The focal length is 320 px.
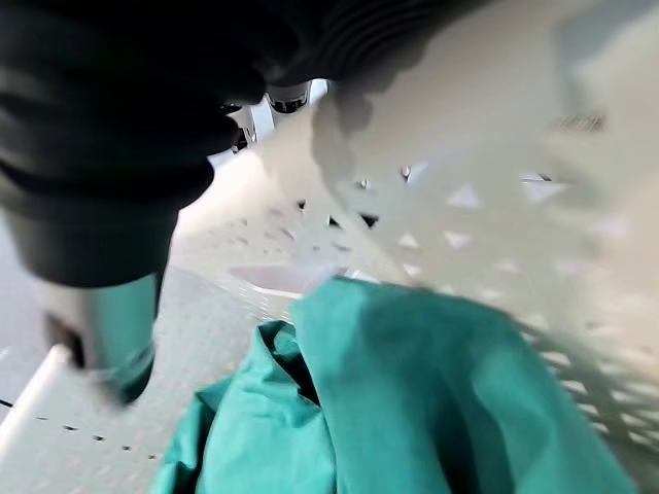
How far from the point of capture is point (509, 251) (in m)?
0.07

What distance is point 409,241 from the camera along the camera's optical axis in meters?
0.09

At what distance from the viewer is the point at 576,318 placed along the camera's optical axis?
7.9cm

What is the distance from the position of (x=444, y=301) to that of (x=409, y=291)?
0.01 meters

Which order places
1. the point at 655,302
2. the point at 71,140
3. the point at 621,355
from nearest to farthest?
1. the point at 71,140
2. the point at 655,302
3. the point at 621,355

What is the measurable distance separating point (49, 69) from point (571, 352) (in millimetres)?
125

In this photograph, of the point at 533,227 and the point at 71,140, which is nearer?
the point at 71,140

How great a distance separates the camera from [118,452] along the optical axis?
21.2 cm

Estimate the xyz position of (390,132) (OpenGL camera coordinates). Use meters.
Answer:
(0.015, 0.025, -0.064)

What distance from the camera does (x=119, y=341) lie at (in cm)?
8.4

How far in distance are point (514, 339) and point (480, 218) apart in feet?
0.15

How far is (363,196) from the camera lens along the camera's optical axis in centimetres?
7.7

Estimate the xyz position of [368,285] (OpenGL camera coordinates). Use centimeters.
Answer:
(1.9, -0.8, -11.2)

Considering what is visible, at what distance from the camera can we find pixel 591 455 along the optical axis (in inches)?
3.16

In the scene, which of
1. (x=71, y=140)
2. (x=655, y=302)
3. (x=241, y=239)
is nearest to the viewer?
(x=71, y=140)

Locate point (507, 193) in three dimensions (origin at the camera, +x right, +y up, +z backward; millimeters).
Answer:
(36, 12, -60)

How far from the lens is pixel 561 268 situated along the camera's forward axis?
0.07m

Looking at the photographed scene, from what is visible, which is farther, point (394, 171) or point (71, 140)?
point (394, 171)

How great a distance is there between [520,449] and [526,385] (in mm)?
16

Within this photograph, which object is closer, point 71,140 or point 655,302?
point 71,140

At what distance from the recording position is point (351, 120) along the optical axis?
0.07 meters

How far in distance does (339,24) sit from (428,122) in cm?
2.5

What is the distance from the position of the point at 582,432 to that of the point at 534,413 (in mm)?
12
